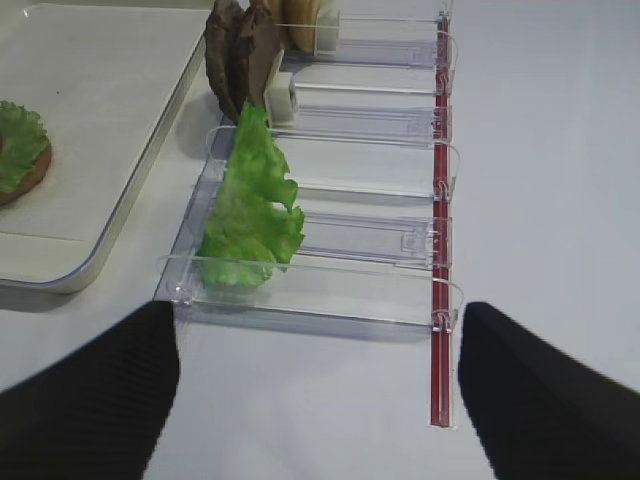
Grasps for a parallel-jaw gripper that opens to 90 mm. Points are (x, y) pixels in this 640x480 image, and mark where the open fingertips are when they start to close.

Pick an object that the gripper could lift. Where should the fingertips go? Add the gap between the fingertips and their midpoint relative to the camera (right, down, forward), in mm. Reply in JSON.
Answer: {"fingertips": [[194, 209], [308, 141]], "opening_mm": 81, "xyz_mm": [-40, -30, 288]}

